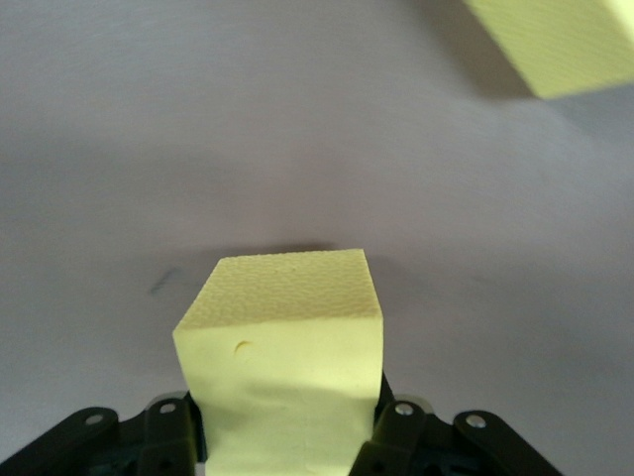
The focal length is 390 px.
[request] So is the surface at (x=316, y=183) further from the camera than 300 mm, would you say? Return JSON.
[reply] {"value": false}
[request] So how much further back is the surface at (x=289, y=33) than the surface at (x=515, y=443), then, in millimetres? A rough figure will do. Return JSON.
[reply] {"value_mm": 62}
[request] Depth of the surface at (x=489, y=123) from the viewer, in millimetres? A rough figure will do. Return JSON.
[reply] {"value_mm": 171}
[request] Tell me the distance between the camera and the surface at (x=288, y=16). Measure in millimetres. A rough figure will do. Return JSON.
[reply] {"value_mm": 159}
